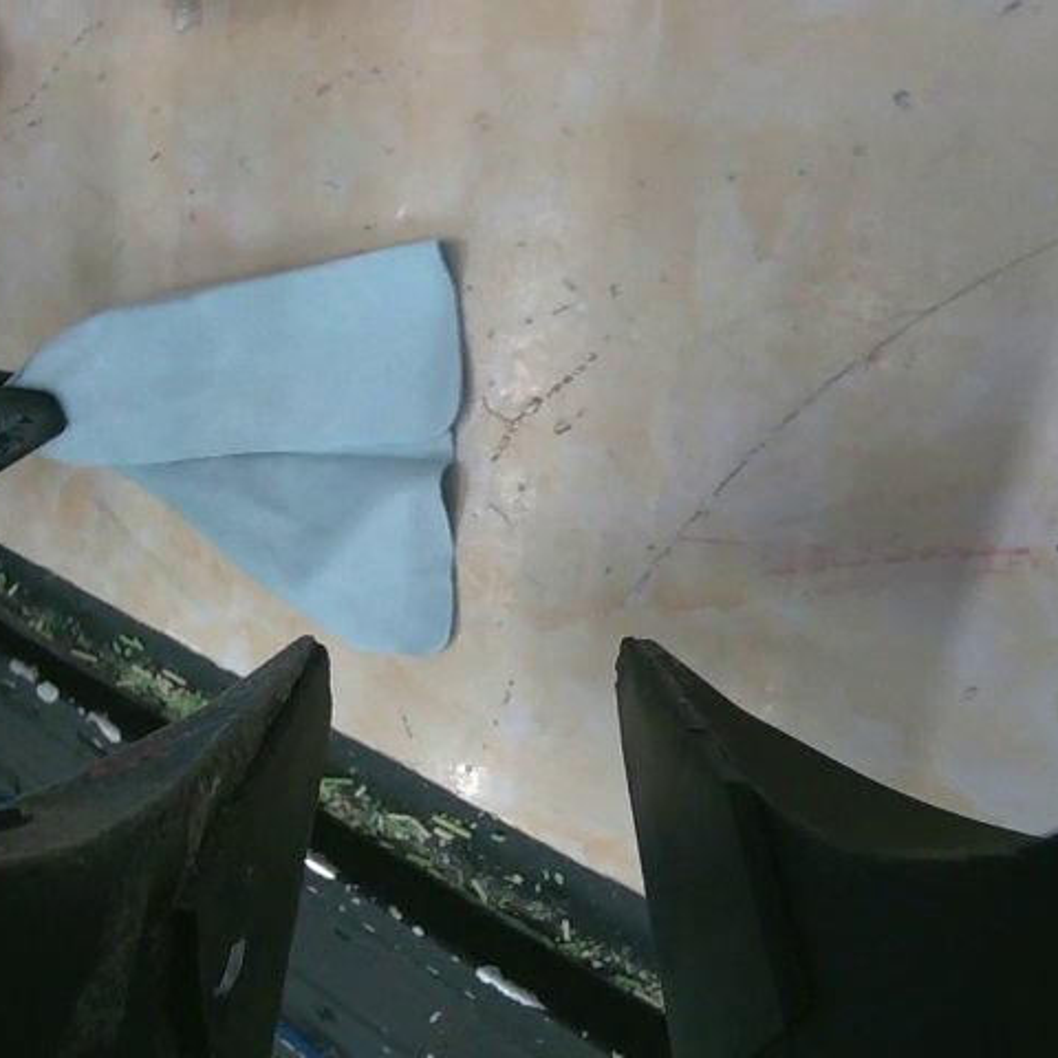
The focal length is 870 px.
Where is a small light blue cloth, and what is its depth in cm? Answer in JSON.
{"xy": [287, 406], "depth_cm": 20.6}
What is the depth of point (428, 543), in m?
0.193
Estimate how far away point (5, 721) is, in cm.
31.4
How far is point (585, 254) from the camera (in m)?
0.161
